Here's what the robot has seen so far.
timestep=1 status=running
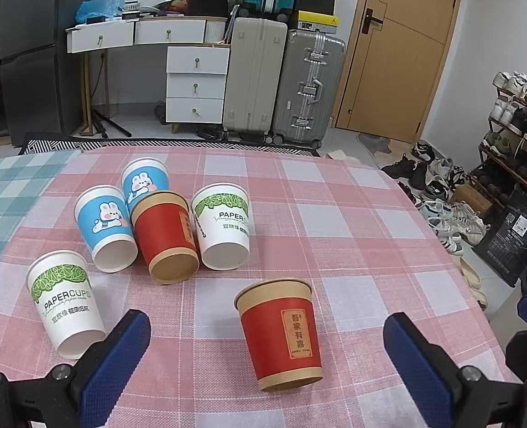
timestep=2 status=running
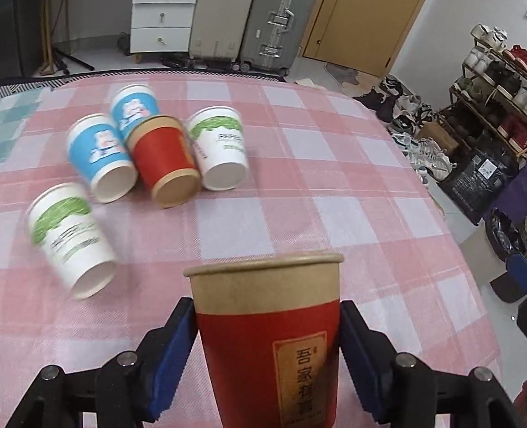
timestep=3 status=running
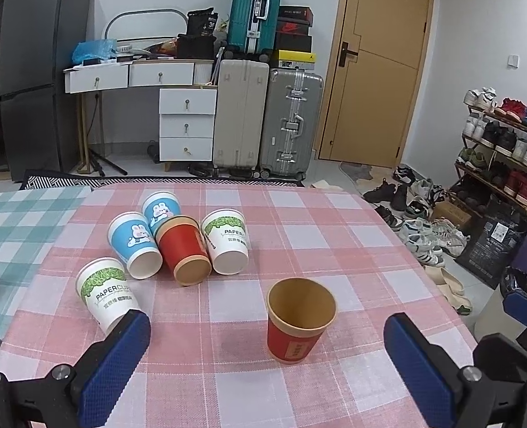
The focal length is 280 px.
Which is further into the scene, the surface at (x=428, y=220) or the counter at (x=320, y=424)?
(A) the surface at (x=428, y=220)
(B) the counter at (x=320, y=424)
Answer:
(A)
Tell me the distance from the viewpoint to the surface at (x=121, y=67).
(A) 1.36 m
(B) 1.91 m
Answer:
(A)
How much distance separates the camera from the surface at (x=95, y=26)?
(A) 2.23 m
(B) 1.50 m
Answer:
(B)
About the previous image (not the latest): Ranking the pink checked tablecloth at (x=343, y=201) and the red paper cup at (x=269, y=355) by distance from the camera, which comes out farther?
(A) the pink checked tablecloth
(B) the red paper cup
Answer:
(A)
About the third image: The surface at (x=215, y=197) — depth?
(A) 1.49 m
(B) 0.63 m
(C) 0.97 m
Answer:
(B)
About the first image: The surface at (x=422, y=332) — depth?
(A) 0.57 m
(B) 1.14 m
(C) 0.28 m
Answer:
(C)
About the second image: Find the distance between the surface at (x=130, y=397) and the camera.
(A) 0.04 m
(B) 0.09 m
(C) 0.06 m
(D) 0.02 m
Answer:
(C)
